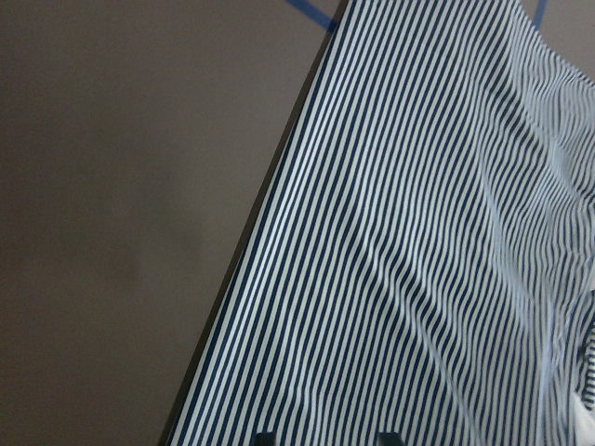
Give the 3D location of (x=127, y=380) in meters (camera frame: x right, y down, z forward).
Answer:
(-0.104, 0.095, 0.264)

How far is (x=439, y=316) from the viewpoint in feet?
1.265

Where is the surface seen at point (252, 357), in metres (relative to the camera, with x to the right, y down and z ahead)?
(-0.032, 0.092, 0.302)

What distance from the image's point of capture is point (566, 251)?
1.585ft

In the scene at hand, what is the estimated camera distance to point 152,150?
10.79 inches

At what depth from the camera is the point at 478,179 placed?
1.388 feet

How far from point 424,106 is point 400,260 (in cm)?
14.4

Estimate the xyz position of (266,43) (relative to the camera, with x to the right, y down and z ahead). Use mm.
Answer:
(-23, -134, 318)

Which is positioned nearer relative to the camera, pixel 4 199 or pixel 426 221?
pixel 4 199

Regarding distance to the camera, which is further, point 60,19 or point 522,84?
point 522,84

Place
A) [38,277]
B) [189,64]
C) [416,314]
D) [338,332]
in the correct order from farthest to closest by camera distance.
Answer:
[416,314] > [338,332] > [189,64] > [38,277]

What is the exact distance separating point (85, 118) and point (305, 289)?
187 mm

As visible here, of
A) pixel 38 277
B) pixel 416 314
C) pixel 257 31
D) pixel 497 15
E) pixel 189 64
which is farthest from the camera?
pixel 497 15

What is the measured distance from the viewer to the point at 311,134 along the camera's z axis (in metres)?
0.335

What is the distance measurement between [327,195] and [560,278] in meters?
0.308

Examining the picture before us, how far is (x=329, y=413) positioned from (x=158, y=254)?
6.99 inches

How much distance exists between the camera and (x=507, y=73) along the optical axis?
440mm

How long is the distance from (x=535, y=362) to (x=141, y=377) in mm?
386

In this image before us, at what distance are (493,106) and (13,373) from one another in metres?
0.454

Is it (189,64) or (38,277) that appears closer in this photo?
(38,277)

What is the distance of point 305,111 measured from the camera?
0.331m

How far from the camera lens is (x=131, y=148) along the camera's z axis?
268mm

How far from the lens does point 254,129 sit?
31.0 cm
